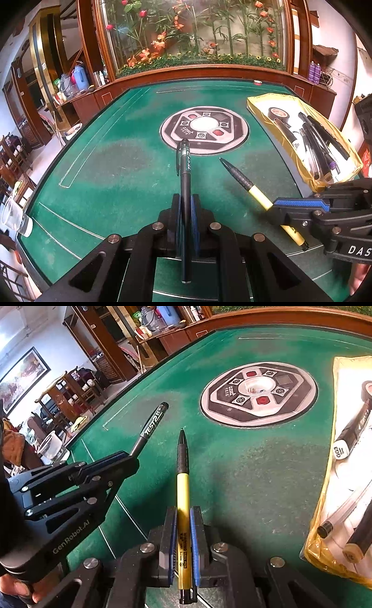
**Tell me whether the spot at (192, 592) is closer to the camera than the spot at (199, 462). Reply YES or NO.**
YES

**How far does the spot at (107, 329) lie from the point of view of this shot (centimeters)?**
That's 298.3 cm.

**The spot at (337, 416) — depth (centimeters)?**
About 11.8 cm.

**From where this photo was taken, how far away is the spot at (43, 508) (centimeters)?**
The camera is 9.3 cm from the spot at (43, 508).

